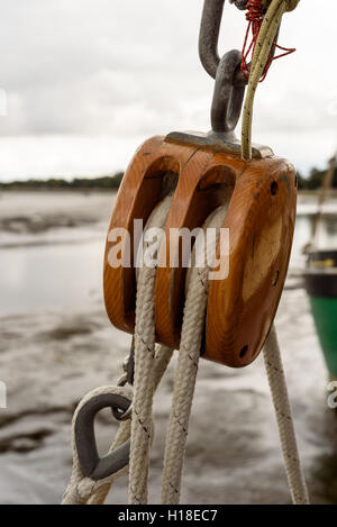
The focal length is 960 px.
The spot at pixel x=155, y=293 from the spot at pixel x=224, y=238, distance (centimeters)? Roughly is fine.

8

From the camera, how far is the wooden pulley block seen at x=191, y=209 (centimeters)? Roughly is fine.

80

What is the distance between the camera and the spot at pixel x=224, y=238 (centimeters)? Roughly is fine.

78

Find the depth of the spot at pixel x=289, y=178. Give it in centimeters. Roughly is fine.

82

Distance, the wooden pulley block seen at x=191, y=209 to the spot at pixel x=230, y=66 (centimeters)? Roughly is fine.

13

